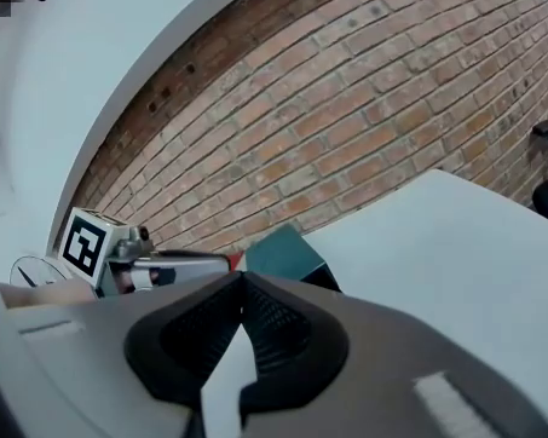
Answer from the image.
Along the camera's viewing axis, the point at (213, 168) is 0.533 meters out.
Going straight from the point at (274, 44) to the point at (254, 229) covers 0.557 meters.
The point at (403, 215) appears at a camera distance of 0.394 meters.
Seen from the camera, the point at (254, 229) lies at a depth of 0.605 meters.
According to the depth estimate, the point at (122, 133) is 0.518 meters from the camera.
